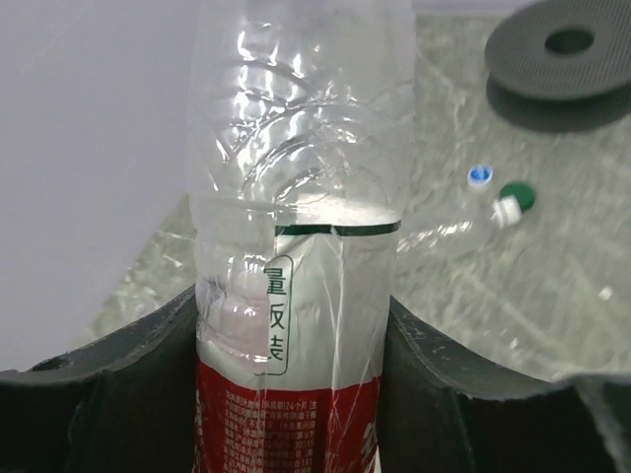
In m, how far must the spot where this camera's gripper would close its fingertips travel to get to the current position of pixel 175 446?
0.07

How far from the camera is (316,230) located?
8.5cm

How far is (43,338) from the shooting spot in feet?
2.06

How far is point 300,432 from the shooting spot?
0.301 feet

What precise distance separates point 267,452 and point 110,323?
2.130 feet

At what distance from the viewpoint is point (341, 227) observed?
0.09m

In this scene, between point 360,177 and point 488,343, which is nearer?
point 360,177

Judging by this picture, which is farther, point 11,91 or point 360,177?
point 11,91

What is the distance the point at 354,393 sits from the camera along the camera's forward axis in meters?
0.10

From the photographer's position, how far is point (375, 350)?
98 mm

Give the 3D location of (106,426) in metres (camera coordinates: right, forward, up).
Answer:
(-0.031, 0.062, -0.028)

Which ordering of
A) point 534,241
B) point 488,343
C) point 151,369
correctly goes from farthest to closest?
point 534,241
point 488,343
point 151,369

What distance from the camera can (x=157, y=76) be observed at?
2.153ft

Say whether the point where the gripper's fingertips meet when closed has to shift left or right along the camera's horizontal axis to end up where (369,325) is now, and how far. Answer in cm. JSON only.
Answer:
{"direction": "right", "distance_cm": 2.0}

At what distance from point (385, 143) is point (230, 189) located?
35 millimetres

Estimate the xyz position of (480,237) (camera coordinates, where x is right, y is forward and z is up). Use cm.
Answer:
(20.0, 51.7, -0.2)

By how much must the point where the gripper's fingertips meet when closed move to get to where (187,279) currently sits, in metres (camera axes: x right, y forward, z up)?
(-0.187, 0.499, -0.047)

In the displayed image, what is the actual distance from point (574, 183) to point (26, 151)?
2.262ft

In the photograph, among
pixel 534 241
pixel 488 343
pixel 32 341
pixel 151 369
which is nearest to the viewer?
pixel 151 369

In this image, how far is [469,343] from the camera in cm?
46.0

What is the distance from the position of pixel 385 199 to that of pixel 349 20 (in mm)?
40

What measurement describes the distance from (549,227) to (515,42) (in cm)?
25.9

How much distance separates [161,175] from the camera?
2.334 feet

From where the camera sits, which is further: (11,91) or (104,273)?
(104,273)

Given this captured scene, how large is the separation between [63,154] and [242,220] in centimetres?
60.7

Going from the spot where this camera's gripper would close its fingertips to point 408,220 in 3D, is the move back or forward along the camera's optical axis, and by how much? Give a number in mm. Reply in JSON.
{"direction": "forward", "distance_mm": 416}

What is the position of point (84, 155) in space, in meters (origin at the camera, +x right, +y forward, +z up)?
(-0.332, 0.605, 0.117)
